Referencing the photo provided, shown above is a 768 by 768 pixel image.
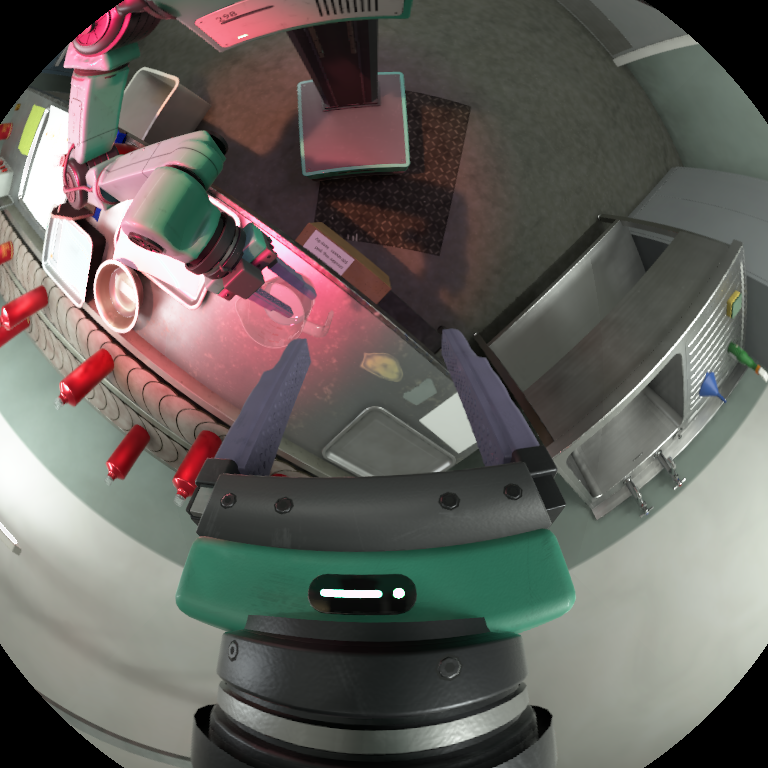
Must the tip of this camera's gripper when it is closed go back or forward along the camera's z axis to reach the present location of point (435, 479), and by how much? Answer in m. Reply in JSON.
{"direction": "back", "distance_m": 0.105}

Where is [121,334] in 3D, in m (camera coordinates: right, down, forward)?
(-0.732, -0.138, 0.526)

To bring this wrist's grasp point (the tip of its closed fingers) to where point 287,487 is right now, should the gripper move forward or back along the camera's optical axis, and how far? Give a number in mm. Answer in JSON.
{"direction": "back", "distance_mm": 106}

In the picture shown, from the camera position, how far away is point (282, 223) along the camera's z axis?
3.595 ft

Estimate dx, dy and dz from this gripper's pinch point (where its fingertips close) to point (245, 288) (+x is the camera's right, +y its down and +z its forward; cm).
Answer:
(-14.0, -7.7, 9.1)

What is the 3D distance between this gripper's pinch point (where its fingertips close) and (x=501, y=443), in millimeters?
103

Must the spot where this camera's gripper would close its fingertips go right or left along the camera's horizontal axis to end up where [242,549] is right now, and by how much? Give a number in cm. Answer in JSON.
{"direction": "left", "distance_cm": 2.4}

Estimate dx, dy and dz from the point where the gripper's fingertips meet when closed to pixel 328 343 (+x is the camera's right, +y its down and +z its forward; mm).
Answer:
(-121, -69, 459)

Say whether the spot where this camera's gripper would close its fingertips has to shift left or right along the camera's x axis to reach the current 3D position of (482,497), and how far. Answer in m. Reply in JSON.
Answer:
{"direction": "right", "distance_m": 0.027}

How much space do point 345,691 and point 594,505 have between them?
1.359 meters

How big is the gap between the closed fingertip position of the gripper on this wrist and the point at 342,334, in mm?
464

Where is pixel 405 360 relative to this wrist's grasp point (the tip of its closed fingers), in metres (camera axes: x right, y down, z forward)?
(0.056, -0.032, 0.488)

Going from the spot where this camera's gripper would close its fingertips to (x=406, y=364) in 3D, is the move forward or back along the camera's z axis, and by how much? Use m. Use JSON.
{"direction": "forward", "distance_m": 0.494}

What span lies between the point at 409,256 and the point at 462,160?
0.546 metres

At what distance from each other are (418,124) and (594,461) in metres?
1.678

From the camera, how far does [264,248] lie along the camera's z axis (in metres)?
0.248

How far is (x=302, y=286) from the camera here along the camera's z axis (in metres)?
0.342

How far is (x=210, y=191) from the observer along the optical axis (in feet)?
1.353

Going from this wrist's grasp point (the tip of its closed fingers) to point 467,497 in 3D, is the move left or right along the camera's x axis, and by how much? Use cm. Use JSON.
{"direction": "right", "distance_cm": 2.4}

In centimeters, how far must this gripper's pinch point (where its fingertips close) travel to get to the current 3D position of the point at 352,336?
46.3
